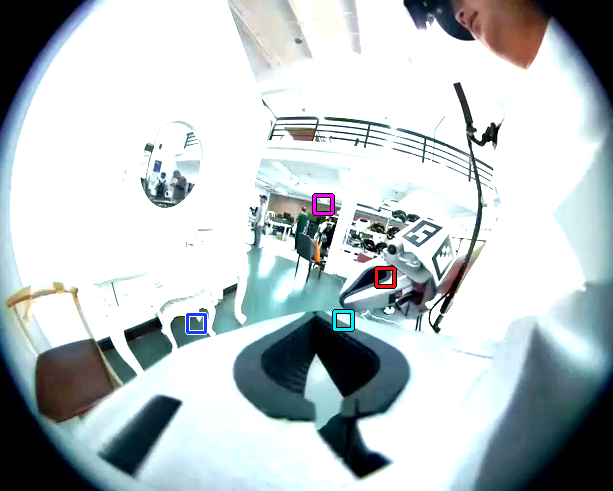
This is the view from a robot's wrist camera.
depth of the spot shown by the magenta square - 179 inches
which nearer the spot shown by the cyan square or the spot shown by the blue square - the spot shown by the cyan square
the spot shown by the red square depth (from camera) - 8 inches
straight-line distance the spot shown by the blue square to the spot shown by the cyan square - 56 inches
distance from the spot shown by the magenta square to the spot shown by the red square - 179 inches
